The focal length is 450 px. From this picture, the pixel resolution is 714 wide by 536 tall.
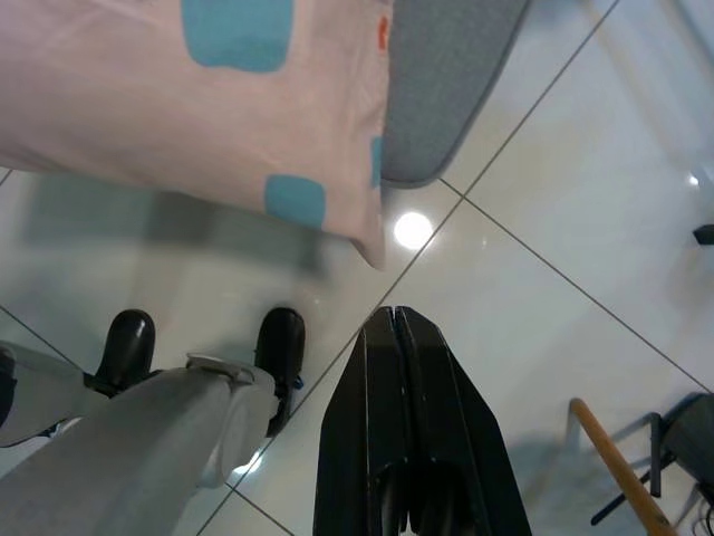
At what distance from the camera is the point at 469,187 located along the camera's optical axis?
0.690 metres

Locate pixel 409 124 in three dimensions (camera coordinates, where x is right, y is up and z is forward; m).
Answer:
(0.037, 0.092, 0.305)

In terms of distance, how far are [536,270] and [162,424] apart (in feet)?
1.926

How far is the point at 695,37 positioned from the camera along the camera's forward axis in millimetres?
670

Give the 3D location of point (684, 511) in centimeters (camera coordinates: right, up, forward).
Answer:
(52.8, -40.3, 72.1)

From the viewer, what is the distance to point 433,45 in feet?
0.971

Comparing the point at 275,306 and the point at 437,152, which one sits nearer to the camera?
the point at 437,152

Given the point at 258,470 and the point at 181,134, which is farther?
the point at 258,470

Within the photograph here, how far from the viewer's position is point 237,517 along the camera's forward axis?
70.4 cm

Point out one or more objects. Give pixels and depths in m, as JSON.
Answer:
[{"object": "white tiled floor", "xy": [558, 280], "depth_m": 0.691}]

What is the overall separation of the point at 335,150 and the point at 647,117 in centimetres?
66.2

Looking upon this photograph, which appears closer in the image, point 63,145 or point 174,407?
point 63,145

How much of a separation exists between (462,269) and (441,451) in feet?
2.106

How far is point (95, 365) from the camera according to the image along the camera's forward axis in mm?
706

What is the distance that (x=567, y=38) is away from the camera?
68.4cm

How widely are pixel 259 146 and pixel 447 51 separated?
0.163 metres

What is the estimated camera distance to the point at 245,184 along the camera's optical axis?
0.218 metres

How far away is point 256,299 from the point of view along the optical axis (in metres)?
0.693
